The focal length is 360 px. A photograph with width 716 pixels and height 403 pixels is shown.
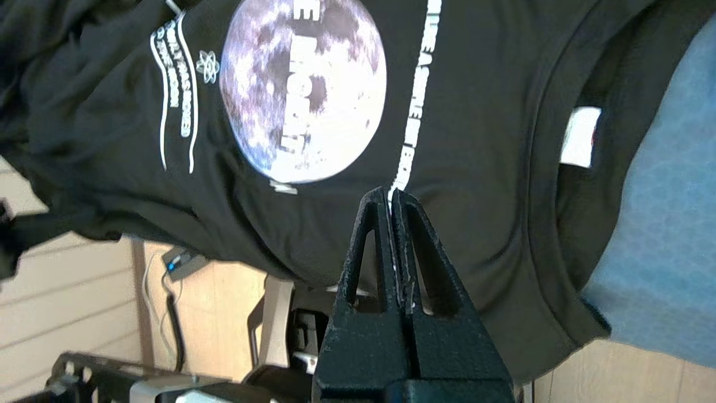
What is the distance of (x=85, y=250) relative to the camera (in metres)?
1.211

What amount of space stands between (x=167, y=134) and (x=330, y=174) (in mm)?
164

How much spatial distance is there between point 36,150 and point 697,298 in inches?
23.91

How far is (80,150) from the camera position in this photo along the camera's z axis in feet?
1.279

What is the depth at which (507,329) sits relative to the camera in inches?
8.73

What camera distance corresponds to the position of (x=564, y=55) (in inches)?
6.98

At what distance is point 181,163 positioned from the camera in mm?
317

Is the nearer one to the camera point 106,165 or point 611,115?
point 611,115

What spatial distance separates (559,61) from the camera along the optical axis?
17.9 cm

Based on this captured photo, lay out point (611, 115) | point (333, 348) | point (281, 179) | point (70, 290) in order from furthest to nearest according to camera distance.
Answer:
point (70, 290), point (281, 179), point (611, 115), point (333, 348)

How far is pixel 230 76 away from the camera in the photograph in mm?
280

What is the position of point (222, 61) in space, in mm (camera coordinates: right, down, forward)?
(-107, -111, 280)

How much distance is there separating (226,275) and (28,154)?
0.848 m

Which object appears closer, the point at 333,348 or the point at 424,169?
the point at 333,348

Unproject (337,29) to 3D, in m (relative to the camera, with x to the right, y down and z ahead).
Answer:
(-0.015, -0.115, 0.237)

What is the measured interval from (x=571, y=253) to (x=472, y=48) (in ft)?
0.409

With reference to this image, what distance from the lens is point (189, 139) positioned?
1.013 feet

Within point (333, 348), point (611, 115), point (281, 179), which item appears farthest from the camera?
point (281, 179)

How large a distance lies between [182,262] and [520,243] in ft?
4.299

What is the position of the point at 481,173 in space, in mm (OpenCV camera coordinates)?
(71, -18, 214)

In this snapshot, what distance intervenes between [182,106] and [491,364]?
0.314 m

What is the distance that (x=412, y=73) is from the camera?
8.73 inches

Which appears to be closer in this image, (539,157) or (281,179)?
(539,157)
